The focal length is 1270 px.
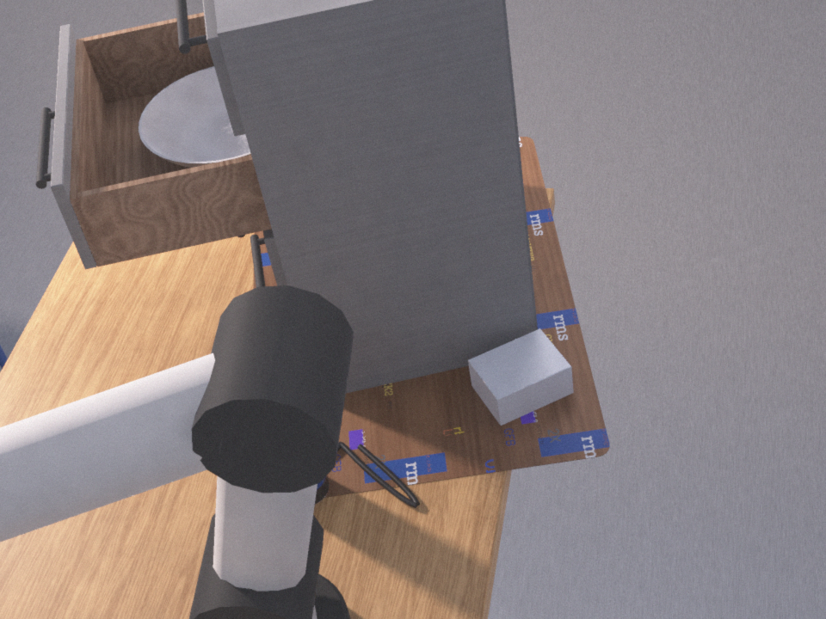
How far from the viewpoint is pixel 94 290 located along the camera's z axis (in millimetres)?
1632

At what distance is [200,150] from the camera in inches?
54.59

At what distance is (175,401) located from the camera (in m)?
0.919

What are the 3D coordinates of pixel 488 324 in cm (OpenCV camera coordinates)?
(8.3, 1.7, 140.5)

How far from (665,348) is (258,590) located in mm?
1660

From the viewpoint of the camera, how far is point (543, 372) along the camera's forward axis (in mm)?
1361

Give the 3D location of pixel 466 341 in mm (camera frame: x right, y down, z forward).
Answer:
(60, 36, 1417)

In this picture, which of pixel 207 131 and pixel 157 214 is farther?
pixel 207 131

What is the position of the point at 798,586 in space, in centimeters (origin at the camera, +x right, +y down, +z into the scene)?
(65.4, 47.0, 215.7)

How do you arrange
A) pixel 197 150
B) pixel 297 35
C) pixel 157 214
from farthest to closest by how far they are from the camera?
pixel 197 150
pixel 157 214
pixel 297 35

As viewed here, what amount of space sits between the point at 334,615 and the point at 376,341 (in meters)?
0.325

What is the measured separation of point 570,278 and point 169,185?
1662 millimetres

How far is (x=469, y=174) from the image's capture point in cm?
126.2

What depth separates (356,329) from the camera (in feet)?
4.514

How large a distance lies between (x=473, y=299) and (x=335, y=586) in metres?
0.348

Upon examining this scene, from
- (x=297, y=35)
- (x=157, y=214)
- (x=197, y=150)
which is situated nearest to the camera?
(x=297, y=35)

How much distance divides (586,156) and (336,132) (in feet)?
6.422

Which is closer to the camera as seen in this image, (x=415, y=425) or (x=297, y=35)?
(x=297, y=35)

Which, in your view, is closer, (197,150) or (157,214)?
(157,214)

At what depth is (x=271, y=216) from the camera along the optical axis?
125.4 cm

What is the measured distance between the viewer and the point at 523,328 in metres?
1.419

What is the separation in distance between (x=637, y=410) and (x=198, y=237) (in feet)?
4.604

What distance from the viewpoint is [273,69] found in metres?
1.145
